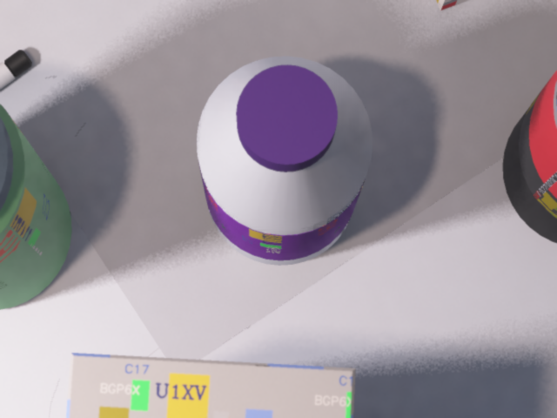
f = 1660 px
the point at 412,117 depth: 630 mm
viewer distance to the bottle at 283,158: 487 mm
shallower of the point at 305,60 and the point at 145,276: the point at 305,60
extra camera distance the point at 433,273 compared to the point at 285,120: 133 mm
